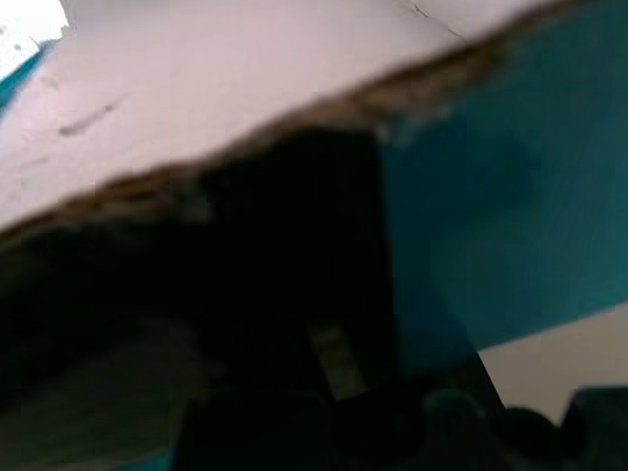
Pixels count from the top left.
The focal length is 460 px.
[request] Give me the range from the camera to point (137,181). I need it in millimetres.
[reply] 65 millimeters.
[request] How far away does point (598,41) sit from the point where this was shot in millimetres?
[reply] 61 millimeters.
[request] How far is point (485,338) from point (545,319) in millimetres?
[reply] 14 millimeters.
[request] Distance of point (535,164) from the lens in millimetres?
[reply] 71 millimeters.
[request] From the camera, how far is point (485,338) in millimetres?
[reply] 91 millimeters.
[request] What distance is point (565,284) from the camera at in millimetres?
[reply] 90 millimeters.
